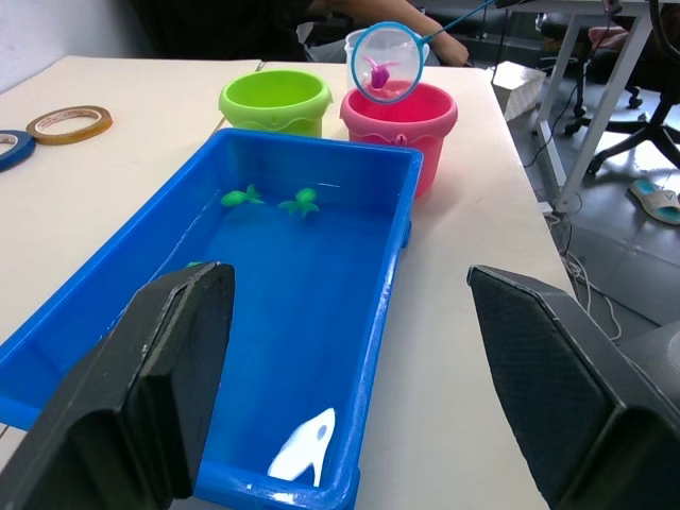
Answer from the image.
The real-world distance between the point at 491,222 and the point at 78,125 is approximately six hundred two millimetres.
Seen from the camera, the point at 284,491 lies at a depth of one hundred sixty-three millimetres.
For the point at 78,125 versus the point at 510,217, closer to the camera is the point at 510,217.
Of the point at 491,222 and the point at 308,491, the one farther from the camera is the point at 491,222.
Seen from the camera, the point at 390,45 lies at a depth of four hundred ten millimetres.
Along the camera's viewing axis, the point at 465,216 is four hundred twenty-eight millimetres out.
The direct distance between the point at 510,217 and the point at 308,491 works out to three hundred forty-eight millimetres.
